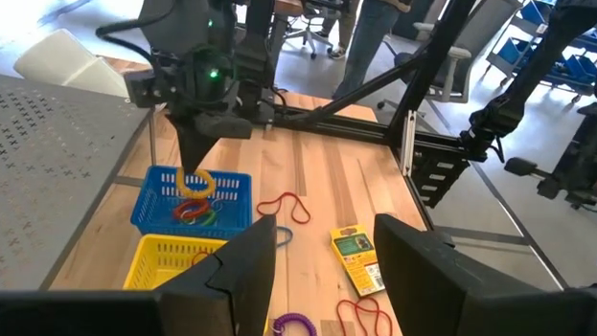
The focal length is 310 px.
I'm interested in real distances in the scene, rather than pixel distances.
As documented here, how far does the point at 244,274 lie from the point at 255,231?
25 millimetres

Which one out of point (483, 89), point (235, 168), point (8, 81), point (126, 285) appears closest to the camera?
point (126, 285)

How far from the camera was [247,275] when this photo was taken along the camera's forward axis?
0.218ft

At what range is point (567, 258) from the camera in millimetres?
1988

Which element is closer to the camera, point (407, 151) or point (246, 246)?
point (246, 246)

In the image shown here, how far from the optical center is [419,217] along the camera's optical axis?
608 millimetres

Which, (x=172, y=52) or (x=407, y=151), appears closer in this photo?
(x=172, y=52)

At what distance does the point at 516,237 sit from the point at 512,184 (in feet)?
2.328

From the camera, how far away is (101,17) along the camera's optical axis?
9.447 ft

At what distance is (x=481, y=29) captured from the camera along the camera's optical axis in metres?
2.170

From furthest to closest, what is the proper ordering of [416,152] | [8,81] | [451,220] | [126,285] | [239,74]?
[451,220]
[416,152]
[239,74]
[8,81]
[126,285]

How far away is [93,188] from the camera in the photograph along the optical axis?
0.289 meters

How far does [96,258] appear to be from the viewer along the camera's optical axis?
1.295 ft

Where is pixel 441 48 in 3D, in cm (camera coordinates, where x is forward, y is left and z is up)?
(62.4, -28.8, 24.2)

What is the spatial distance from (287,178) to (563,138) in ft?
14.406

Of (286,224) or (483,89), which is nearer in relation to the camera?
(286,224)

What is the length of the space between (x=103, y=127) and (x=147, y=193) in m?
0.119

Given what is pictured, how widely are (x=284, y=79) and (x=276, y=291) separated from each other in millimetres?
2551

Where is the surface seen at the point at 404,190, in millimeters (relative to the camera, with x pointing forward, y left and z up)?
(666, -229, -48)

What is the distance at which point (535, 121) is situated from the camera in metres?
3.833

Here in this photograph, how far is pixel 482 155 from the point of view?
0.831m

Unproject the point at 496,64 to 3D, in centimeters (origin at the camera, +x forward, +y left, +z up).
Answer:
(407.6, -263.1, 137.3)

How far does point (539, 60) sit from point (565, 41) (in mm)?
50
